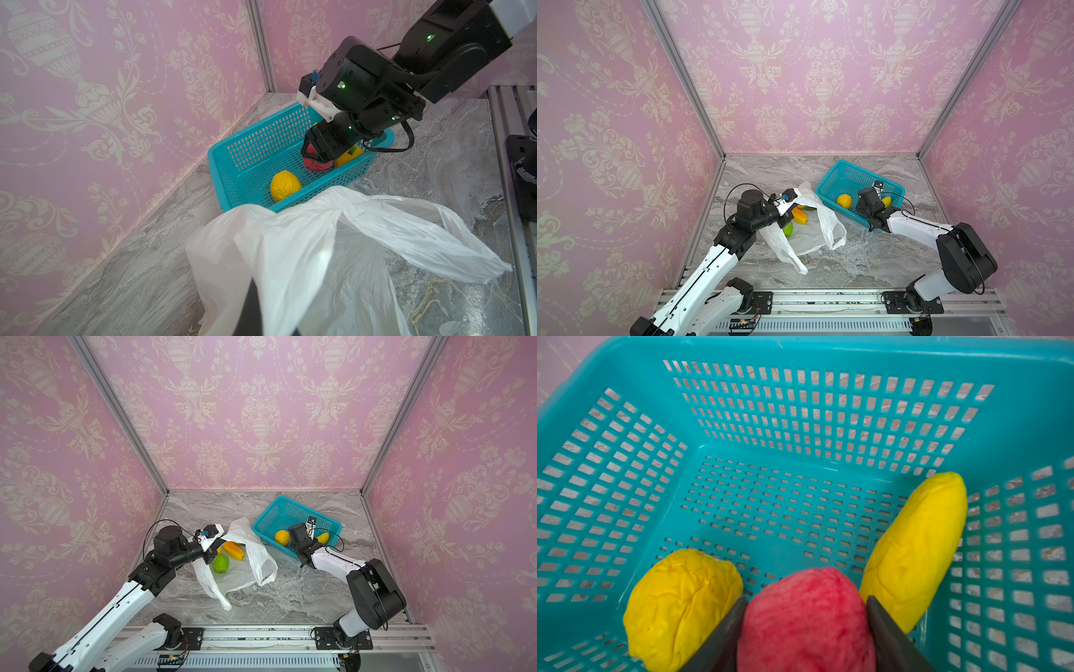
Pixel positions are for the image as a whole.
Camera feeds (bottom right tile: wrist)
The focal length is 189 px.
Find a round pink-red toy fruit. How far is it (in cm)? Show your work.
Pixel: (807, 627)
Endpoints: (743, 619), (867, 619)
Apparent size = 867 - 743 = 124 px
Real size ≈ 5.5 cm
Distance = focal length × real size / apparent size = 189 × 5.5 / 124 = 8.4 cm
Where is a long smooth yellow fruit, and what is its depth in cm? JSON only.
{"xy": [914, 551], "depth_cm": 12.3}
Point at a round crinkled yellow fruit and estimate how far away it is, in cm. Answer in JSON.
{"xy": [681, 607], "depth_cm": 11.7}
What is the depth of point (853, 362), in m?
0.12
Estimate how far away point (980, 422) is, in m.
0.12
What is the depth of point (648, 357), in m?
0.16
